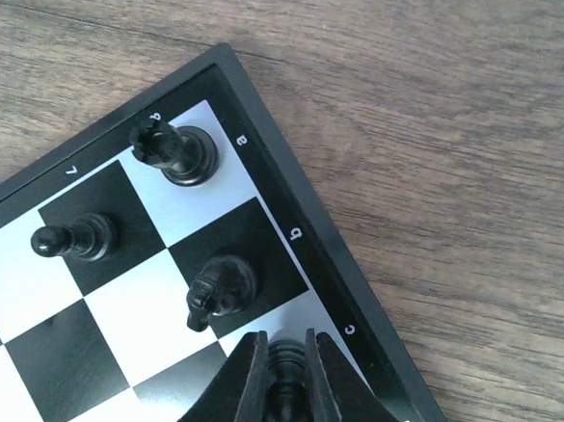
I want to know how far point column 124, row 190 is from point column 350, row 12. I need it in centimeters.
Answer: 9.4 centimetres
Can you estimate how far point column 530, row 73 is from point column 238, row 16? I need it in centimeters.
Answer: 9.8 centimetres
Estimate the distance between the camera and point column 238, row 16. I need it in centimeters.
Answer: 13.0 centimetres
is the camera less than 6 centimetres away from point column 530, row 73
Yes or no?
Answer: no
How far from the camera would you say point column 350, row 12 is? I need it in centimeters.
Answer: 12.6 centimetres
